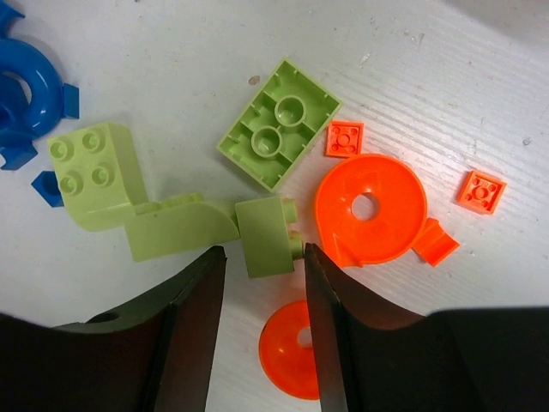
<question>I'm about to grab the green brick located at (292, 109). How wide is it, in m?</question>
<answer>0.031 m</answer>
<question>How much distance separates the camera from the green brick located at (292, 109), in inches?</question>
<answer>5.7 in</answer>
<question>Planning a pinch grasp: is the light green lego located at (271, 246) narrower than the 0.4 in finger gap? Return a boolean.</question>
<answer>False</answer>
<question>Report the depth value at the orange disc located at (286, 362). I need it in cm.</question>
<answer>15.8 cm</answer>
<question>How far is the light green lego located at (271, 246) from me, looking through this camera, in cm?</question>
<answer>13.7 cm</answer>
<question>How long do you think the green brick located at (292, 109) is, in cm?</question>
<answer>4.6 cm</answer>
